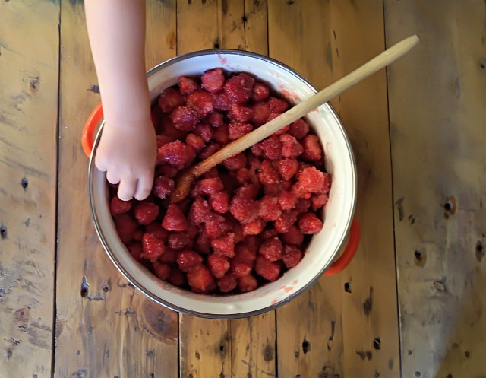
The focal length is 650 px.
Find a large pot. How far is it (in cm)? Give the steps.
Location: (317, 243)
Endpoints: (165, 305), (315, 88)
Span in pixels = √((315 - 165)² + (305 - 88)²) = 264 px
True span ≈ 26.3 cm
Distance = focal length · true span / span in pixels = 650 · 26.3 / 264 = 64.8 cm
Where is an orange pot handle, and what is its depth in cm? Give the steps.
Location: (348, 250)
Endpoints: (332, 274), (358, 223)
Span in pixels = √((358 - 332)² + (274 - 223)²) = 57 px
True span ≈ 6.0 cm
Distance = focal length · true span / span in pixels = 650 · 6.0 / 57 = 68.4 cm
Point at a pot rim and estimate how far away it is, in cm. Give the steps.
Location: (241, 313)
Endpoints: (159, 302), (298, 74)
Span in pixels = √((298 - 159)² + (302 - 74)²) = 267 px
True span ≈ 25.0 cm
Distance = focal length · true span / span in pixels = 650 · 25.0 / 267 = 60.9 cm
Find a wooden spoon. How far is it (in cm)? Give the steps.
Location: (290, 115)
Endpoints: (171, 195), (418, 37)
Span in pixels = √((418 - 171)² + (195 - 37)²) = 293 px
True span ≈ 27.8 cm
Distance = focal length · true span / span in pixels = 650 · 27.8 / 293 = 61.7 cm
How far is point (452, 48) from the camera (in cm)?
79.0
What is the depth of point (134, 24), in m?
0.551
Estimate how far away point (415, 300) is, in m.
0.758
